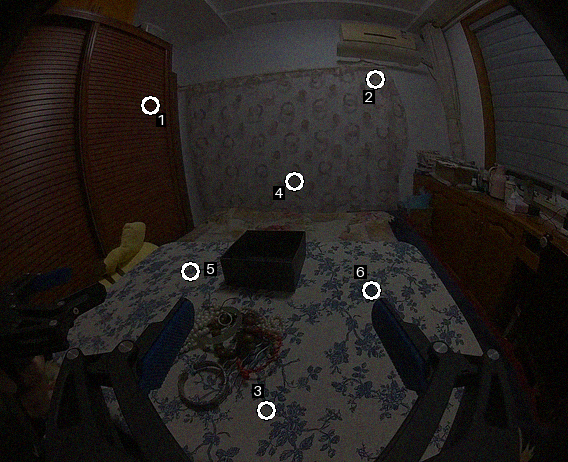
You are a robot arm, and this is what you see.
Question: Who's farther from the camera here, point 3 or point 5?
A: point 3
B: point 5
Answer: B

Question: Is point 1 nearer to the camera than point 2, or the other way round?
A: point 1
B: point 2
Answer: A

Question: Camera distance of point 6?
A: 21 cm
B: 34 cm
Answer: B

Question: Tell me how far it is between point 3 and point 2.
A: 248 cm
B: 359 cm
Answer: A

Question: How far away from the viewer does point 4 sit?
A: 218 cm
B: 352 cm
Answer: A

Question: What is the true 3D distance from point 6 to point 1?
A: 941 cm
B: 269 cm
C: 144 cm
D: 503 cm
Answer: C

